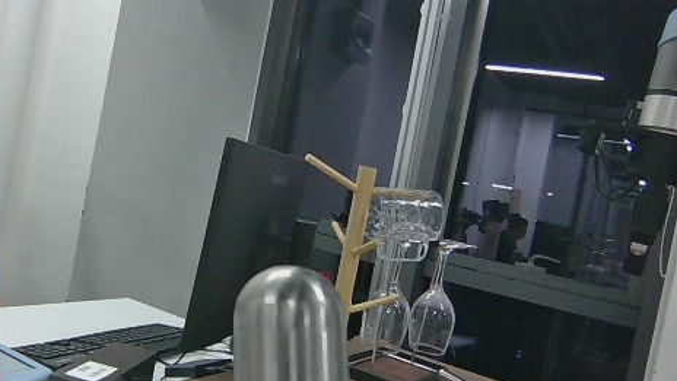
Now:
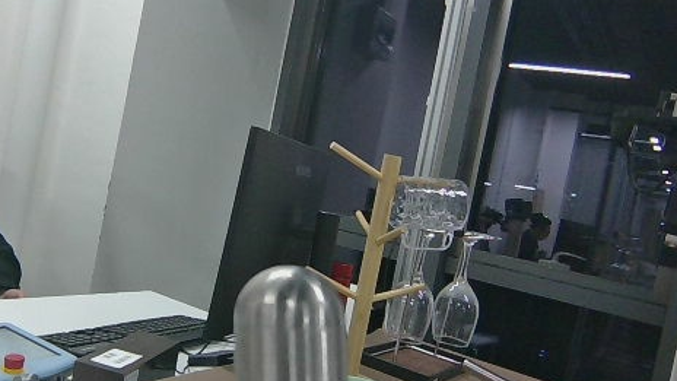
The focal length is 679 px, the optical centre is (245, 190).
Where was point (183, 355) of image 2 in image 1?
[160, 365]
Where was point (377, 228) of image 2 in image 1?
[352, 240]
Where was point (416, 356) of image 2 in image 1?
[393, 365]
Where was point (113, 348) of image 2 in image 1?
[88, 360]
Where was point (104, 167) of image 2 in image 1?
[81, 171]
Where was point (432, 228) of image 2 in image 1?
[408, 239]
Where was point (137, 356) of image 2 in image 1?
[113, 369]
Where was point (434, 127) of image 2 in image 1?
[410, 134]
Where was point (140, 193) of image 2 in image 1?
[118, 198]
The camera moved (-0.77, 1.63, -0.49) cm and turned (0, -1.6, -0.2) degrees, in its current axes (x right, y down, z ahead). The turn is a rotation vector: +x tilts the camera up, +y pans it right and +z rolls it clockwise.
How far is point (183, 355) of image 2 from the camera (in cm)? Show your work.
Same point in image 1: (160, 365)
Lens distortion: small
With the camera's turn undone = (160, 365) rotated by (0, 1.6, 0.2) degrees = (179, 364)
Shift in y = 364 - 355 = 9 px, too small to triangulate
Depth by eye ≈ 129.5 cm
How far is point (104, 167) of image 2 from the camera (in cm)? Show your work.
Same point in image 1: (81, 171)
Lens distortion: small
With the camera's turn undone = (81, 171) rotated by (0, 1.6, 0.2) degrees = (101, 171)
Shift in y = 171 - 167 = 4 px, too small to triangulate
Depth by eye ≈ 238.5 cm
